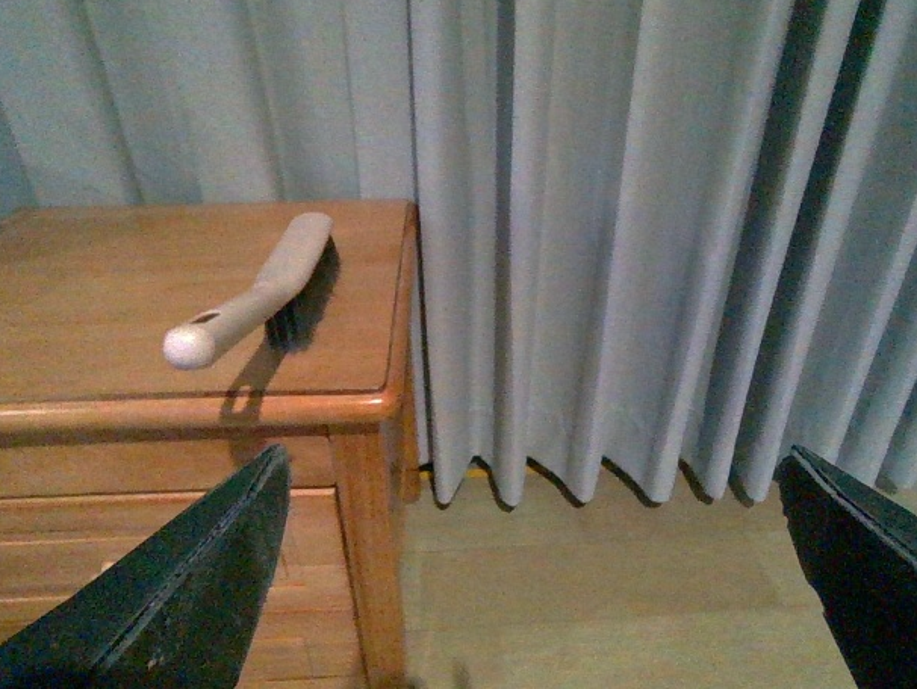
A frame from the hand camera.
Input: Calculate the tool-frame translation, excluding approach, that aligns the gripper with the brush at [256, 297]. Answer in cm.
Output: 14.4 cm to the left / 9.5 cm down
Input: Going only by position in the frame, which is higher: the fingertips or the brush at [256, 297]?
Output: the brush at [256, 297]
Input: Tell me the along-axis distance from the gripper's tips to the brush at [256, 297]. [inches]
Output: about 9.8 in
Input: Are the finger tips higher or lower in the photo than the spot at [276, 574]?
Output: higher
